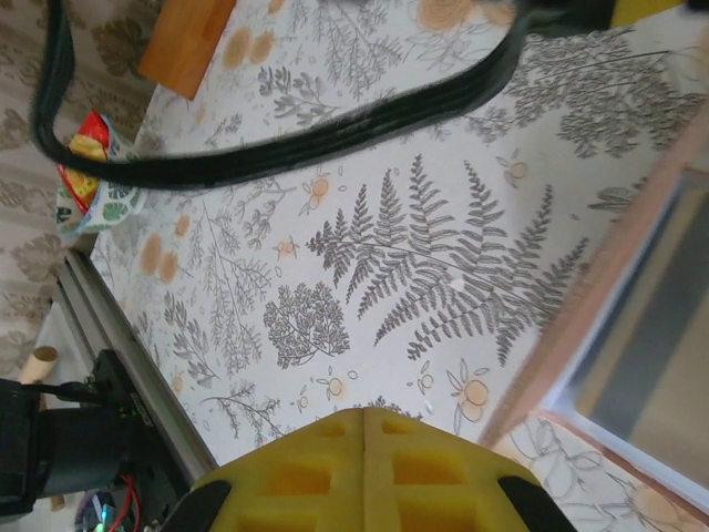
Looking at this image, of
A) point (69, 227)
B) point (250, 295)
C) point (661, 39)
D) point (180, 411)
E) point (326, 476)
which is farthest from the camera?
point (69, 227)

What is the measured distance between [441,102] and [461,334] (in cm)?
13.9

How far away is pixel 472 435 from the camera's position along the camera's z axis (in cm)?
18.4

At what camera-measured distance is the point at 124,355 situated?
1.302ft

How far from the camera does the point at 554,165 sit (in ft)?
0.602

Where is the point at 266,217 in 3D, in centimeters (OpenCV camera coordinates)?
(-6.4, -3.4, 30.5)

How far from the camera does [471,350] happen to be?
0.192m

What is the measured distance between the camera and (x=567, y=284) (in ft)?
0.563

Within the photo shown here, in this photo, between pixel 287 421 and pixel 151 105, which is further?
pixel 151 105

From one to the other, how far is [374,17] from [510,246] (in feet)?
0.591

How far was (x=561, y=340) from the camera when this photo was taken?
16.9 centimetres

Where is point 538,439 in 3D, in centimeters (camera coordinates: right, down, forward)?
(7.1, 6.8, 16.8)

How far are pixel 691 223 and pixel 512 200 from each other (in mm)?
66

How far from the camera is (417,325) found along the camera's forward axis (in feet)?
0.696

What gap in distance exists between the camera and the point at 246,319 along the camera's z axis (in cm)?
29.9

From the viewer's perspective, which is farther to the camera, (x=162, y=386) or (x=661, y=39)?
(x=162, y=386)

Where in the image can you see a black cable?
(278,155)

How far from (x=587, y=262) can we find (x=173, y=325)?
31.5 cm
